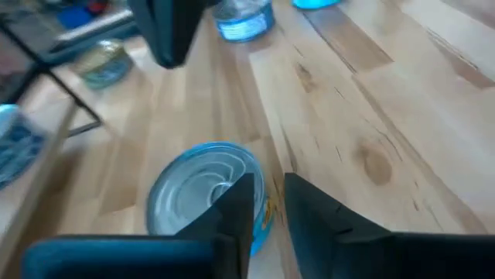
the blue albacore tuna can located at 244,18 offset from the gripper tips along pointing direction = 26 cm
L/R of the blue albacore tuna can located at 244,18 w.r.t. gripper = left
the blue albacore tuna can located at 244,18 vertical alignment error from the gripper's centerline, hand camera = 9 cm up
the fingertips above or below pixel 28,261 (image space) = above
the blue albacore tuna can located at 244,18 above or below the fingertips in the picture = above
